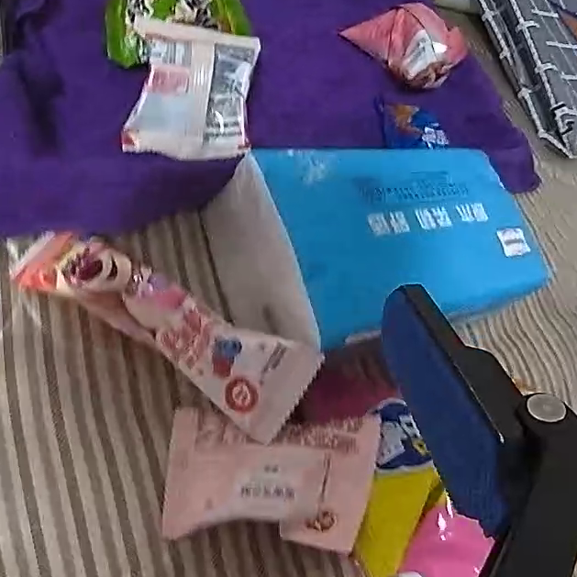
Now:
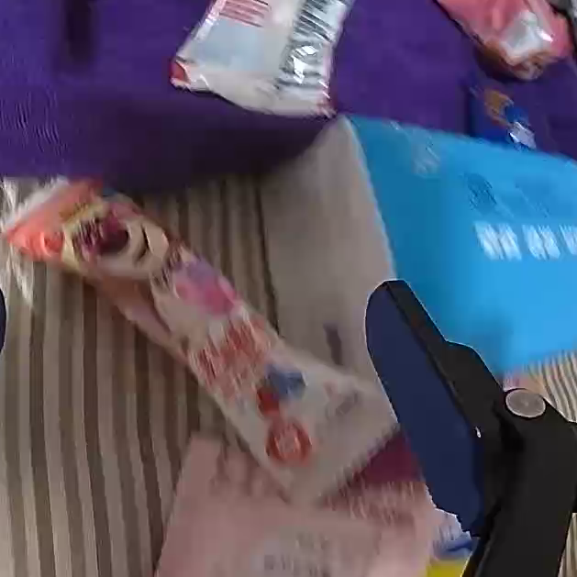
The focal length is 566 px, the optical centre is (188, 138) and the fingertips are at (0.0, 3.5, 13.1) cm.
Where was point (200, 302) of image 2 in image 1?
[160, 301]
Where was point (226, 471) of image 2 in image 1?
[205, 431]
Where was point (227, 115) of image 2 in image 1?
[168, 166]
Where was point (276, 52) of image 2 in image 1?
[201, 112]
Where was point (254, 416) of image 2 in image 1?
[213, 379]
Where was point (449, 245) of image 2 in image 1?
[343, 234]
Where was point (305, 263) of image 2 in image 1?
[240, 266]
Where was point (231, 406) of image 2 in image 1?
[194, 374]
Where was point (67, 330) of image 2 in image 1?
[70, 344]
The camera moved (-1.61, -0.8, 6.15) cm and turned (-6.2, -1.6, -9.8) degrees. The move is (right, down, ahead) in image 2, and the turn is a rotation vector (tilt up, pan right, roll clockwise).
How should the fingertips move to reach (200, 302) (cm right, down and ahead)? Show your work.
In image 1: (160, 301)
Lens distortion: small
Without the rotation = (160, 301) rotated by (6.2, 1.6, 9.8) degrees = (155, 231)
Parallax in y = 231 - 302 = -71 px
Pixels from centre = 231 - 138 = 93 px
Depth = (focal length * move down - pixels from centre * move ahead) / parallax = (566 * (-0.8) - 93 * 6.15) / (-71) = (-452.8 - 571.95) / (-71) = -1024.75 / (-71) = 14.4 cm
Right of the camera = (x - centre x) * depth / focal length = (200 - 188) * 14.4 / 566 = 0.3 cm
Down from the camera = (y - centre y) * depth / focal length = (302 - 138) * 14.4 / 566 = 4.2 cm
Offset = (right, down, depth) - fingertips = (0.3, 4.2, 14.4) - (0.0, 3.5, 13.1) = (0.3, 0.7, 1.3) cm
Between the fingers? maybe
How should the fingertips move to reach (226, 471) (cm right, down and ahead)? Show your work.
In image 1: (205, 431)
Lens distortion: too large to triangulate
Estimated depth: about 14.9 cm
Right of the camera: about 1.1 cm
Down from the camera: about 10.1 cm
Offset = (right, down, depth) - fingertips = (1.1, 10.1, 14.9) - (0.0, 3.5, 13.1) = (1.1, 6.6, 1.8) cm
Between the fingers? no
